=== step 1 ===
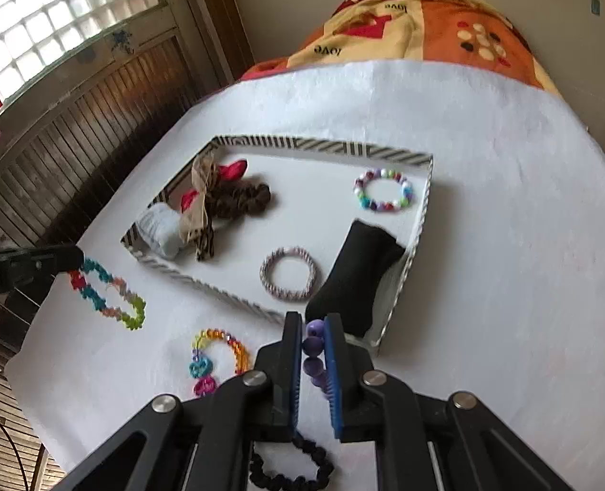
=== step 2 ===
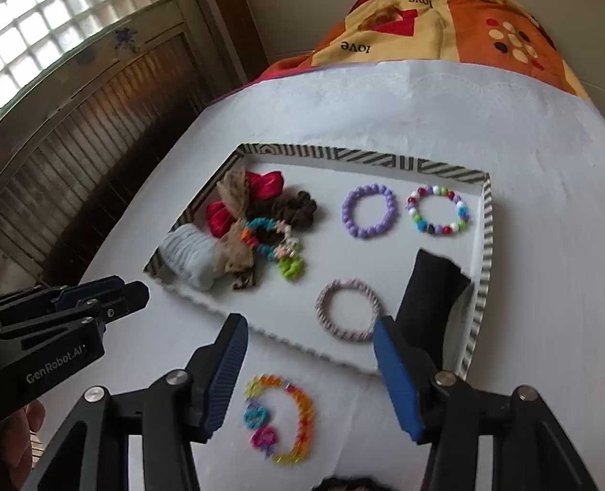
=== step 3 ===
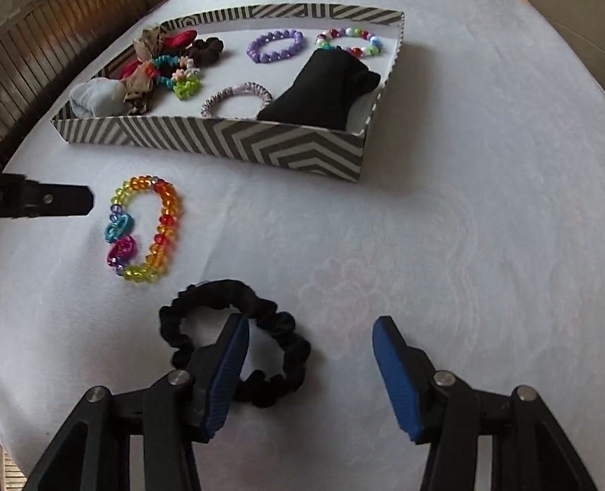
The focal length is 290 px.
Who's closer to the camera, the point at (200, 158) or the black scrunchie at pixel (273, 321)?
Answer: The black scrunchie at pixel (273, 321)
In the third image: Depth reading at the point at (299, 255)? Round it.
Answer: 15 cm
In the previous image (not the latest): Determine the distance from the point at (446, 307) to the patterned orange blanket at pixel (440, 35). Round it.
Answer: 47 cm
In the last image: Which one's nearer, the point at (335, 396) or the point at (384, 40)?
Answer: The point at (335, 396)
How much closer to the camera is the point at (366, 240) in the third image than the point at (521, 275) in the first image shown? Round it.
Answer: 8 cm
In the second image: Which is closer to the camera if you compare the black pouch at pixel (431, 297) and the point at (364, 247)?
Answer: The black pouch at pixel (431, 297)
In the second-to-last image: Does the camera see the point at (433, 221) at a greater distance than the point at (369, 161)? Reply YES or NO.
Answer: NO
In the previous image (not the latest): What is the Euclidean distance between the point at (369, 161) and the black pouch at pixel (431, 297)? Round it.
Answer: 18 cm
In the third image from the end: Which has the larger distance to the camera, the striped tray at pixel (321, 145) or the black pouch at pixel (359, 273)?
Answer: The striped tray
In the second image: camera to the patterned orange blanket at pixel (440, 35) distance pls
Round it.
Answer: 37 cm
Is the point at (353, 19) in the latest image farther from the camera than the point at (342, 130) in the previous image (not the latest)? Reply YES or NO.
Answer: NO
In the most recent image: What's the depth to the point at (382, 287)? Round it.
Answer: 14 cm
